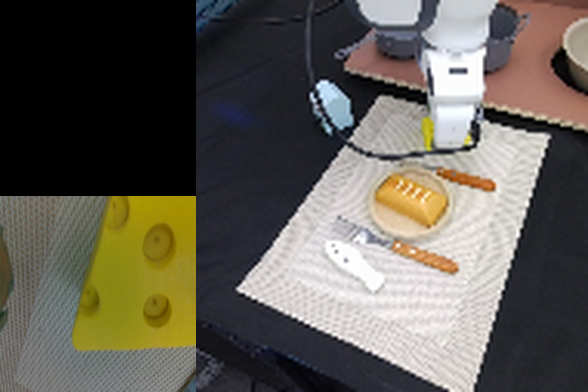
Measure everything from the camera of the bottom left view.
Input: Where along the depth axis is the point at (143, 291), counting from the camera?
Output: around 0.082m
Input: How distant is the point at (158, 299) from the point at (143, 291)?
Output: around 0.007m
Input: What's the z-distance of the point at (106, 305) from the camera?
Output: around 0.083m
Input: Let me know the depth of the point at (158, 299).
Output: around 0.081m
